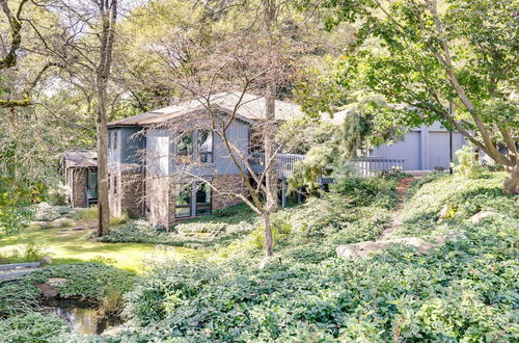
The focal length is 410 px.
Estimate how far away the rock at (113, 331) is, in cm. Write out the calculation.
Edges: (102, 332), (125, 328)
Actual size ≈ 38.0 cm
Size in pixels = sqrt((125 - 102)^2 + (332 - 328)^2) = 23 px
Distance from the camera = focal length * actual size / size in pixels = 410 * 38.0 / 23 = 677.4 cm
